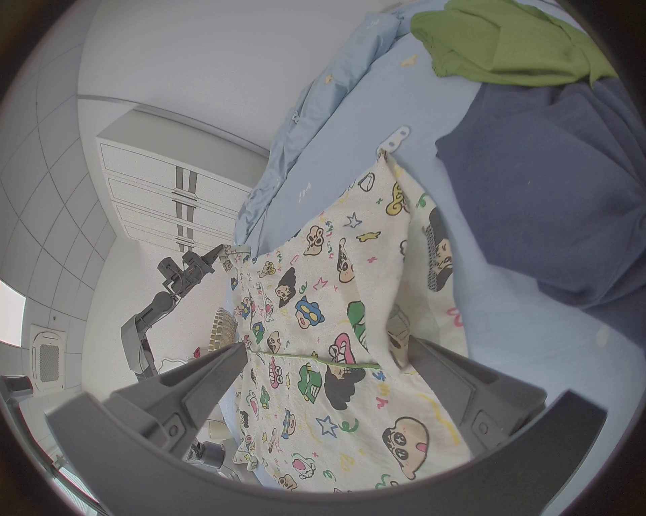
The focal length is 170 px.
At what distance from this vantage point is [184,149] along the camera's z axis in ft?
3.292

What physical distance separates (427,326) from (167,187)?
6.065 feet

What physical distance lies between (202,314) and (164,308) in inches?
109.85

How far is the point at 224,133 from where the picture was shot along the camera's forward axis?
1231mm

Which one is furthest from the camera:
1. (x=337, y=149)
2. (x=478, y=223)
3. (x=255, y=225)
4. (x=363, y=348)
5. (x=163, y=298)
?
(x=255, y=225)

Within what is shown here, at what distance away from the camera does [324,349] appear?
0.173 m

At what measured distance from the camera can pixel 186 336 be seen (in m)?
2.410

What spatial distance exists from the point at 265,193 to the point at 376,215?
0.623 meters

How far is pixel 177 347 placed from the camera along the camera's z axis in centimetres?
230.3

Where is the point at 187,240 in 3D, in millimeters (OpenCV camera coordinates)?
(-1633, -217, 1777)

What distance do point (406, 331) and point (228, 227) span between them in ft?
6.272

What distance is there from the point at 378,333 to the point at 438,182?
5.13 inches

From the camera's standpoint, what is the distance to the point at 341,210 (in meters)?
0.224

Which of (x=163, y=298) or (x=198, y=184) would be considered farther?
(x=198, y=184)

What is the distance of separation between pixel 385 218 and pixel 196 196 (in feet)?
5.459

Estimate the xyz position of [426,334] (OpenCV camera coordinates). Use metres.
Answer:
(0.067, 0.049, 0.097)

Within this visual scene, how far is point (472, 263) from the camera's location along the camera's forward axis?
0.301 ft

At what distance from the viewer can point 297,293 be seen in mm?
262

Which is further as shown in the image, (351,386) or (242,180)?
(242,180)

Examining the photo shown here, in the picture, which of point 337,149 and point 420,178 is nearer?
point 420,178

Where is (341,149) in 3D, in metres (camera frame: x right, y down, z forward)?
(0.033, -0.198, 0.286)

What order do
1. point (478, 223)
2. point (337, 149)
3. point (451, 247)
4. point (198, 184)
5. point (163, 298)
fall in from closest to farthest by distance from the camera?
1. point (478, 223)
2. point (451, 247)
3. point (337, 149)
4. point (163, 298)
5. point (198, 184)

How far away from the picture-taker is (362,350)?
0.128m
